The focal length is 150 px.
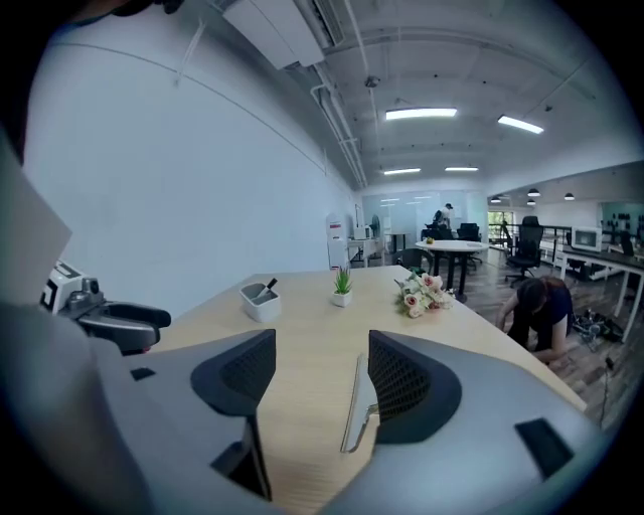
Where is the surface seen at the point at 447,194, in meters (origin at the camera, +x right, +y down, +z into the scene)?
(3.982, -1.946, 3.773)

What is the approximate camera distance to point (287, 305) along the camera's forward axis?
1.754ft

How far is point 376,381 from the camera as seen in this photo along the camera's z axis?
0.275ft

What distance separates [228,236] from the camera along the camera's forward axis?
35.57 inches

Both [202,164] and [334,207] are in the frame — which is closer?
[202,164]

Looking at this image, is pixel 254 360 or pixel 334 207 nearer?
pixel 254 360

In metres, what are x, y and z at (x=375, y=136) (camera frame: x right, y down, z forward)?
(1.550, -3.386, 3.485)

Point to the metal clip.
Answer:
[354, 407]

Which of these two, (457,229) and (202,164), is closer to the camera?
(202,164)

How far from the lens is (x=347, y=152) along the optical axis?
118.03 inches

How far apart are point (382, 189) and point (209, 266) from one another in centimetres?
519.4

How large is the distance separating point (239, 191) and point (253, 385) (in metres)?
1.207

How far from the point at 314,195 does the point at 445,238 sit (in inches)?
125.29

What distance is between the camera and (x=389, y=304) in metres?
0.464

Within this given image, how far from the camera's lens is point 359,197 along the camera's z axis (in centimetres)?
493.9

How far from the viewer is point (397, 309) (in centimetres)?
42.6

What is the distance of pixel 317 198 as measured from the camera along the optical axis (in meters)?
2.361

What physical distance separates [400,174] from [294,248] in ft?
15.465
